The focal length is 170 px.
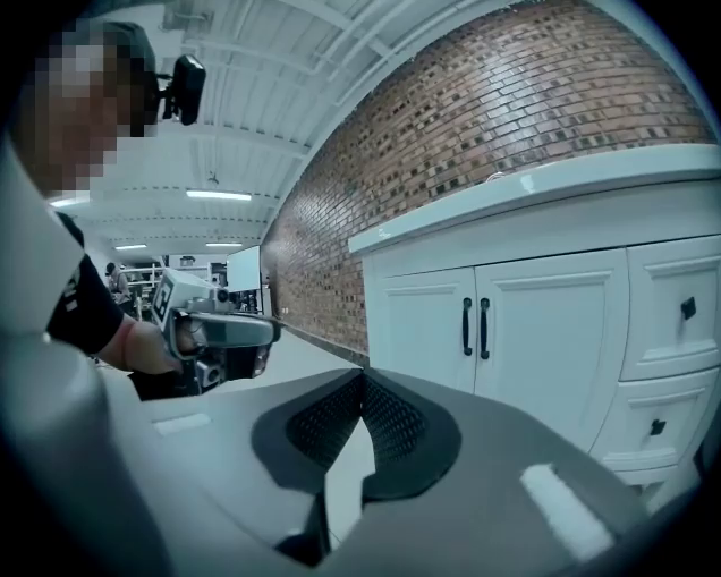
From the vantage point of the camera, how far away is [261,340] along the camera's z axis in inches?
6.21

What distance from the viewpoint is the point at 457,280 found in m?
0.334

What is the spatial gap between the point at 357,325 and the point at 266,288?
9.649 feet

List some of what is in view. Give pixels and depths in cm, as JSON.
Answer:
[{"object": "handles", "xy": [483, 329], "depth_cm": 28.8}]

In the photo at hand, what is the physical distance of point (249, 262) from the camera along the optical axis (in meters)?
3.191

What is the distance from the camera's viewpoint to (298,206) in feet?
7.468

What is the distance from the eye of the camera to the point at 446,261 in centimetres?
35.4

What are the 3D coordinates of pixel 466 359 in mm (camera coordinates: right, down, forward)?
(225, 153, 317)

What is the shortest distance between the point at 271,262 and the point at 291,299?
5.279ft

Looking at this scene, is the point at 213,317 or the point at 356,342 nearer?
the point at 213,317

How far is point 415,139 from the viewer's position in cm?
81.2

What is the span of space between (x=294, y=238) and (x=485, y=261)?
2.572m

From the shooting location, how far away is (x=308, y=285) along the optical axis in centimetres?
209.6

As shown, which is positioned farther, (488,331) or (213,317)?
(488,331)

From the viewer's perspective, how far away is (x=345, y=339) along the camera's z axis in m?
1.573

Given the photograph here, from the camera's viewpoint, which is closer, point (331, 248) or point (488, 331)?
point (488, 331)

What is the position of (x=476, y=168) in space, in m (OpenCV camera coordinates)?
(0.534, -0.552, 0.597)

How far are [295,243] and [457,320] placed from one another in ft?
8.145
